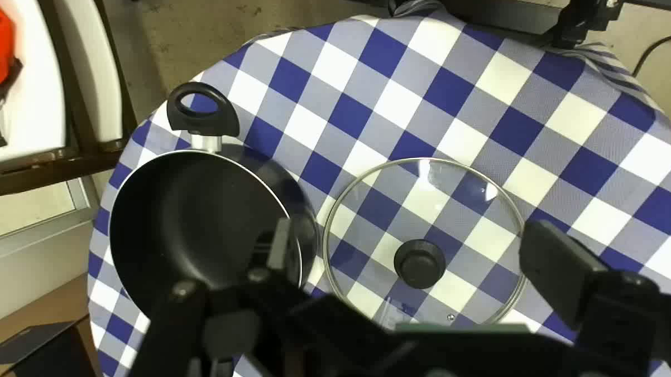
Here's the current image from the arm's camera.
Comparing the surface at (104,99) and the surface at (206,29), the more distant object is the surface at (206,29).
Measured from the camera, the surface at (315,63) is 0.500m away.
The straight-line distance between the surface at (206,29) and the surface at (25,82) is 0.577m.
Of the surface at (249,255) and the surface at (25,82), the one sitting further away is the surface at (25,82).
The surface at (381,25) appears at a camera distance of 0.476m.
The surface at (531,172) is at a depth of 0.467m.
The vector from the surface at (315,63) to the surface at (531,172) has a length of 0.283m.
